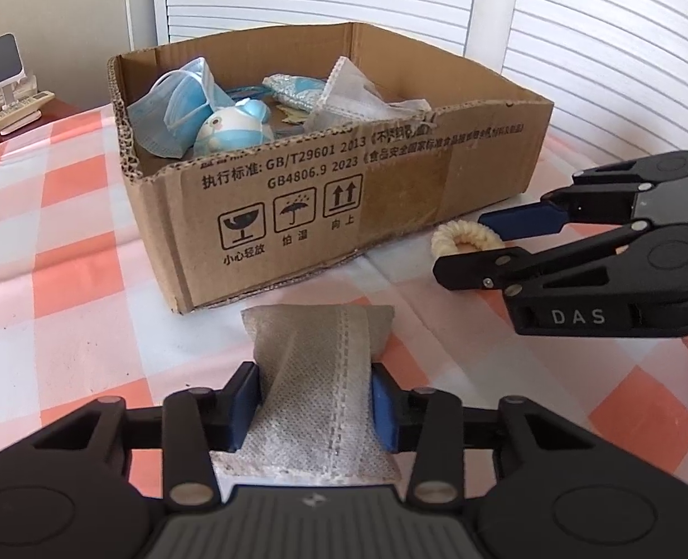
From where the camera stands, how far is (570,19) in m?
0.34

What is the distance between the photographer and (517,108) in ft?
0.68

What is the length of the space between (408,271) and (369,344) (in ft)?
0.27

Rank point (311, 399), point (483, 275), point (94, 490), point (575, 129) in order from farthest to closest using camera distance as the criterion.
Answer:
point (575, 129), point (483, 275), point (311, 399), point (94, 490)

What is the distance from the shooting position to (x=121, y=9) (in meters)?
0.68

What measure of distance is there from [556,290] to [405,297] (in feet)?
0.28

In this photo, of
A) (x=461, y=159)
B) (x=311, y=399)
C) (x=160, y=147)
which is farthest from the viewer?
(x=160, y=147)

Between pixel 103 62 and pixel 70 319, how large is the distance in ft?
2.81

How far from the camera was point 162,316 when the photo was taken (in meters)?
0.18

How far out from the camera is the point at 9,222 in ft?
0.71

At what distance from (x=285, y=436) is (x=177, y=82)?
0.23 meters

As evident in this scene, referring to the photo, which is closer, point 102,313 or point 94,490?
point 94,490

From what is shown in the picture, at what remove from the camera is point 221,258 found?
168mm

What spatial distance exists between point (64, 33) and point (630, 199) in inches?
38.31

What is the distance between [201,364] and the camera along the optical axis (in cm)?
16.8

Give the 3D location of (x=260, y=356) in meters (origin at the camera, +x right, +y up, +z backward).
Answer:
(-0.029, -0.027, -0.142)

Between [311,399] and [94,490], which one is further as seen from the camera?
[311,399]

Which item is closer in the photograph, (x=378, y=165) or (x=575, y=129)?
(x=378, y=165)

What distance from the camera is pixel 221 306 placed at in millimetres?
189

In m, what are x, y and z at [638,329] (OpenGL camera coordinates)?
(0.094, -0.016, -0.108)

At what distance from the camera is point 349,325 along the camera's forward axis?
14.7 centimetres

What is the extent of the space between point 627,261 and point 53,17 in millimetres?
979

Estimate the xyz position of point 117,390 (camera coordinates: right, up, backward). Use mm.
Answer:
(-95, -48, -153)
